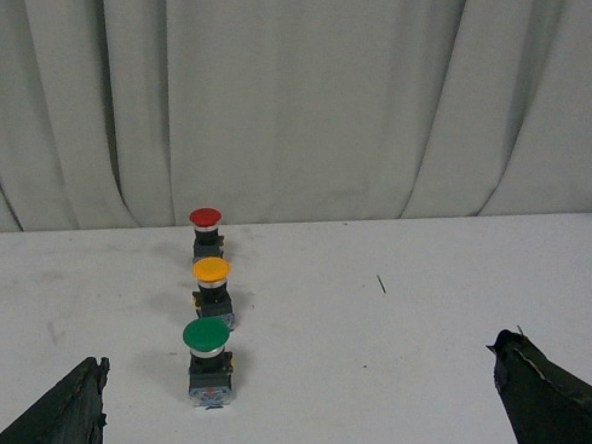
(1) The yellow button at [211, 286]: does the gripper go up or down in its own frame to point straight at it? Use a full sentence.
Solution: In the end effector's frame, pointing straight at the yellow button at [211, 286] requires the gripper to move down.
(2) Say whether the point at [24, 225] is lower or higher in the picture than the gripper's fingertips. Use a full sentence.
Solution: The point at [24, 225] is higher in the picture.
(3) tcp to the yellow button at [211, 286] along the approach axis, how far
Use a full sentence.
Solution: The remaining forward travel before the fingers are even with the yellow button at [211, 286] is 32 cm.
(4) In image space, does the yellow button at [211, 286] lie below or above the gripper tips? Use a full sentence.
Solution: The yellow button at [211, 286] appears above the gripper tips in the 2D image.
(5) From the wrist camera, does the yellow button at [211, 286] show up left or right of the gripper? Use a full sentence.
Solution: The yellow button at [211, 286] is positioned to the gripper's left.
